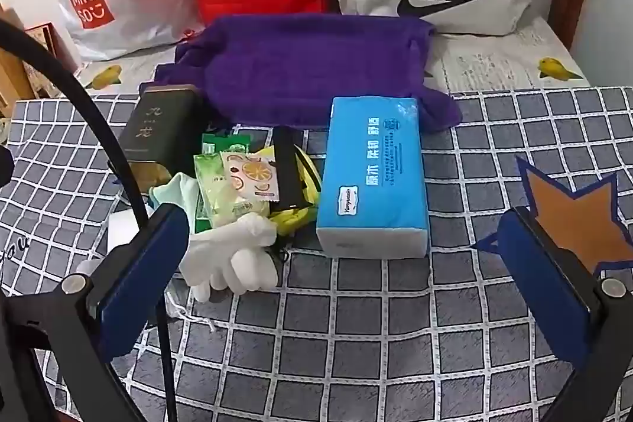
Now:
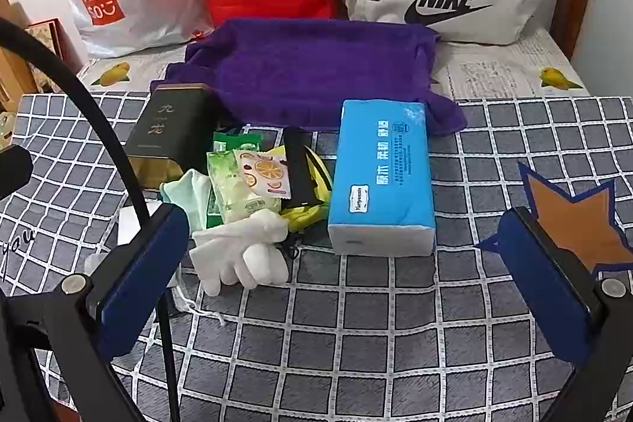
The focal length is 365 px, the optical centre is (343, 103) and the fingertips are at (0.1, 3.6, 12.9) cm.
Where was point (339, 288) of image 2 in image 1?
[330, 292]
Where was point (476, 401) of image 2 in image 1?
[473, 408]
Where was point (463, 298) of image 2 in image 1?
[459, 301]
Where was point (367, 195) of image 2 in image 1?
[357, 196]
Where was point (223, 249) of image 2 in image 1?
[210, 255]
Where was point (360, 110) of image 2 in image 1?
[350, 108]
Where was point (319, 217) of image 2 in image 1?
[308, 220]
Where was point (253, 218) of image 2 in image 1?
[240, 222]
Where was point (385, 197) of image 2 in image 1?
[375, 198]
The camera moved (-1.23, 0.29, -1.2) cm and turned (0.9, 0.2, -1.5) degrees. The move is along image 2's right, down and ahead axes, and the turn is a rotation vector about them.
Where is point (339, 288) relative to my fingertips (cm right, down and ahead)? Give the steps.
Same point in image 1: (330, 292)
Lens distortion: too large to triangulate
Estimated depth ~ 28.8 cm
Right of the camera ~ -0.4 cm
Down from the camera ~ 16.0 cm
From the fingertips = (right, down, depth) - fingertips = (-0.4, 16.0, 28.8) - (0.1, 3.6, 12.9) = (-0.5, 12.4, 15.9) cm
Between the fingers? no
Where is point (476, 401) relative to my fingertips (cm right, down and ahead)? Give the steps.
Same point in image 1: (473, 408)
Lens distortion: too large to triangulate
Estimated depth ~ 19.5 cm
Right of the camera ~ 10.2 cm
Down from the camera ~ 22.9 cm
From the fingertips = (right, down, depth) - fingertips = (10.2, 22.9, 19.5) - (0.1, 3.6, 12.9) = (10.1, 19.3, 6.6) cm
Between the fingers? no
